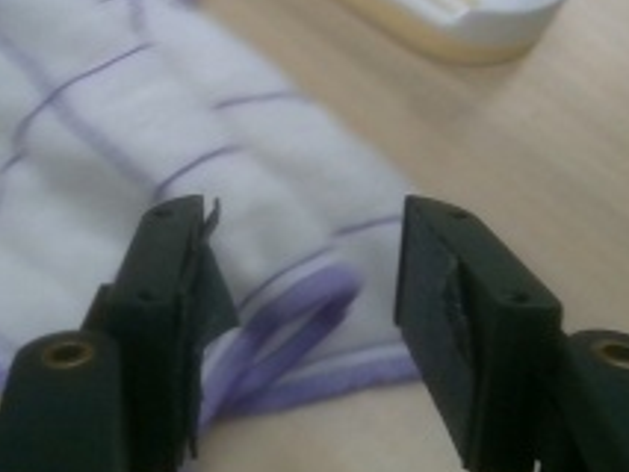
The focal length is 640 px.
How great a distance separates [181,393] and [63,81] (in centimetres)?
13.6

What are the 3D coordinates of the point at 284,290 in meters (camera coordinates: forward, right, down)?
(0.153, -0.007, 0.013)

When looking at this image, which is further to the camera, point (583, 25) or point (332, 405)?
point (583, 25)

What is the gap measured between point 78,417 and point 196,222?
4.2 cm

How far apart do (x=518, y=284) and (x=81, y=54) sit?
0.153m

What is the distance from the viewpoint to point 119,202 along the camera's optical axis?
0.172 metres

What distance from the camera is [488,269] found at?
83 mm

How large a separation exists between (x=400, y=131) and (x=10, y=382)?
16.9 centimetres

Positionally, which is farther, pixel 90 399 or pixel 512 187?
pixel 512 187

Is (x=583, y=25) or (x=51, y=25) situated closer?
(x=51, y=25)

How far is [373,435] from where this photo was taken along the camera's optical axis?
6.83 inches

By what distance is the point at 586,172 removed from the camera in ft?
0.710

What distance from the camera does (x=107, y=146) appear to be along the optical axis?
0.173m

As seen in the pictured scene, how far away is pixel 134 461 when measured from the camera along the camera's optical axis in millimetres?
76

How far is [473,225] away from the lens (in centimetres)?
9.5

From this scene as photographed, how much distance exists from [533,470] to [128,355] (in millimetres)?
50

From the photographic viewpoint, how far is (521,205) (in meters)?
0.208

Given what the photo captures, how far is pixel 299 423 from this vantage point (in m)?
0.172

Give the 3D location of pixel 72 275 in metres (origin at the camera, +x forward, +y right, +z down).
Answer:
(0.173, -0.068, 0.011)

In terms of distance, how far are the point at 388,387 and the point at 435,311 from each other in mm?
91

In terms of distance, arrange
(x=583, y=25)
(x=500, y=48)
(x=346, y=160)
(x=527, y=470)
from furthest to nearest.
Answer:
(x=583, y=25)
(x=500, y=48)
(x=346, y=160)
(x=527, y=470)

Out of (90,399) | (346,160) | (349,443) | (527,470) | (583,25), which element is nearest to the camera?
(90,399)

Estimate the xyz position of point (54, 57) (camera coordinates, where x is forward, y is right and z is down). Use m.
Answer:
(0.185, -0.079, -0.054)
